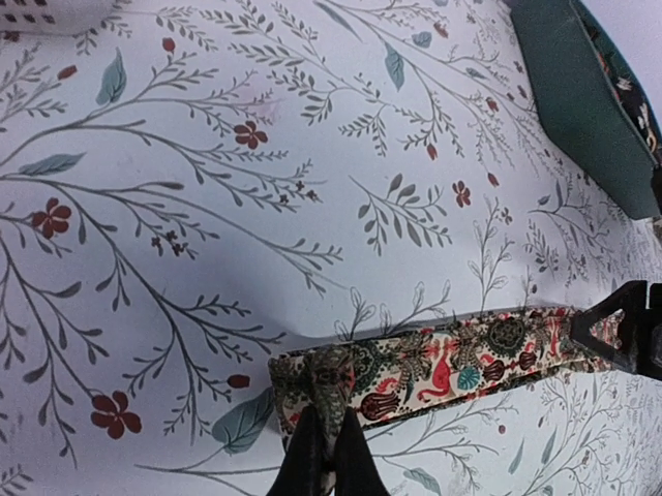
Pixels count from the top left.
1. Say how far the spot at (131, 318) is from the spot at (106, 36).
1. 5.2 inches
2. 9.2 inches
1
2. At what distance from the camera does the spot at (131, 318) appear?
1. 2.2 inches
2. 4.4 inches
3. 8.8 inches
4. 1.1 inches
2
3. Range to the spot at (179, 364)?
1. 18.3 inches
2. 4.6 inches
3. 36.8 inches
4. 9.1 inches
2
